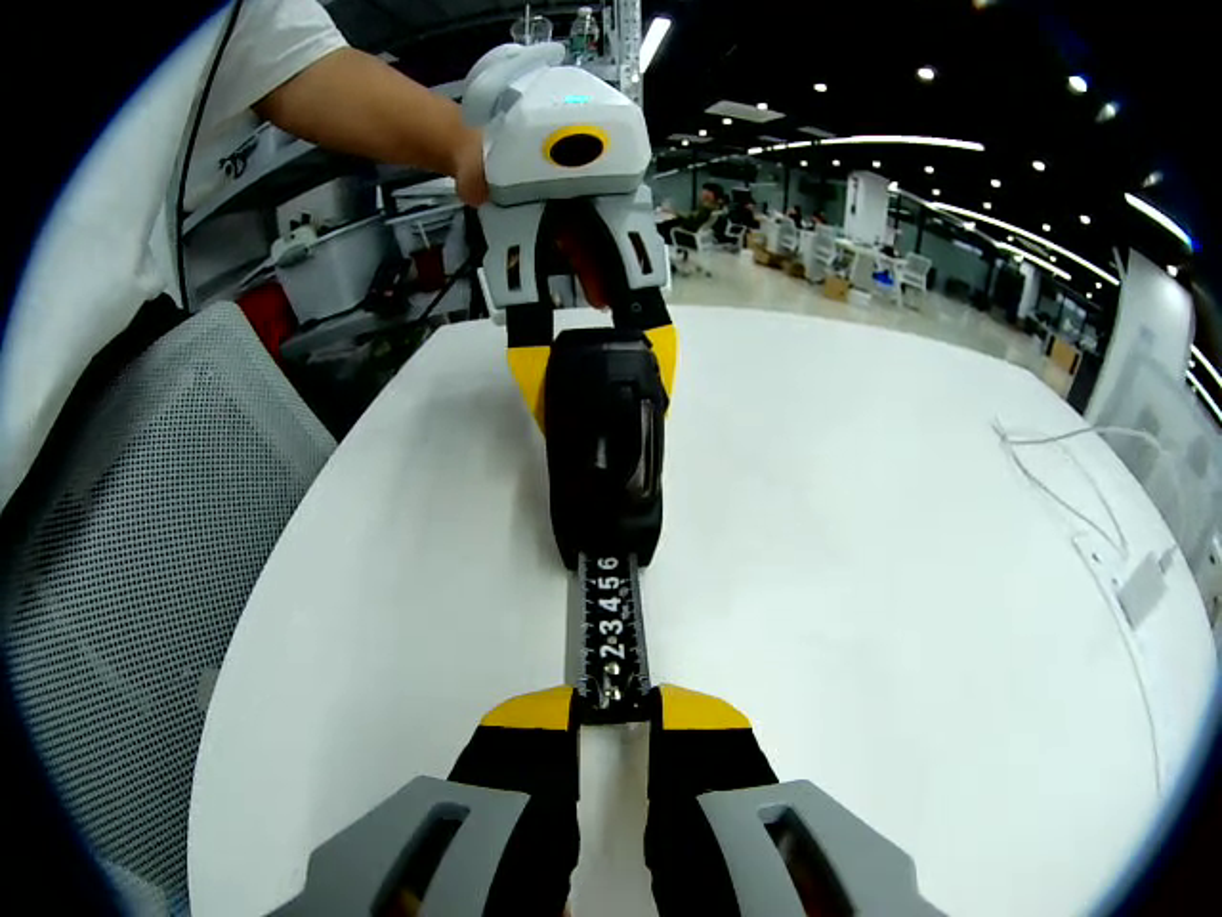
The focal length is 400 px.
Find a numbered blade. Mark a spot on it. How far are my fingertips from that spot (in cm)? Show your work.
Where the fingertips would meet: at (629, 669), depth ≈ 12.5 cm
Numbered blade: at (613, 686), depth ≈ 11.3 cm
Ahead = object depth − fingertip depth = 11.3 − 12.5 = -1.2 cm
Right of the fingertips ≈ -0.5 cm
Down from the fingertips ≈ 0.0 cm
Total distance = √(ahead² + right² + down²) = √((-1.2)² + (-0.5)² + 0.0²) = 1.3 cm
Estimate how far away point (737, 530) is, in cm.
18.2
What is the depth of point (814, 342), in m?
0.372
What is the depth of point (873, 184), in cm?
330.3
